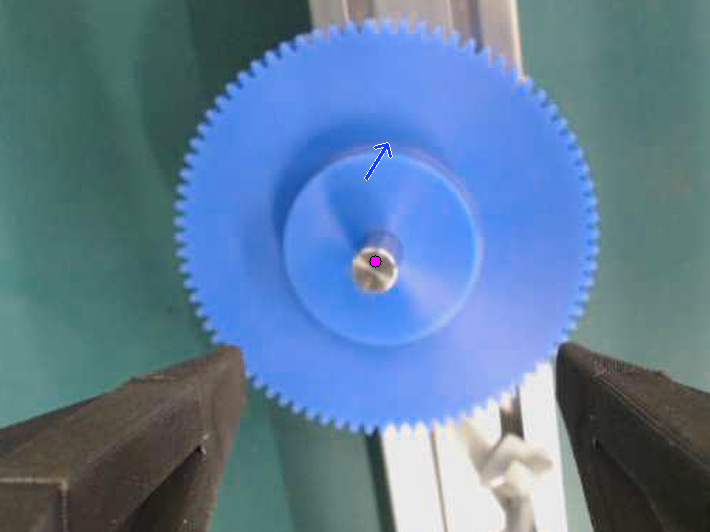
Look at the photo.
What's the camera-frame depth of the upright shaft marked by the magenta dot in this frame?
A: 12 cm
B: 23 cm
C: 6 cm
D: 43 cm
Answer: B
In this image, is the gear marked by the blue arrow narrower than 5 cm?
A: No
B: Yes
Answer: A
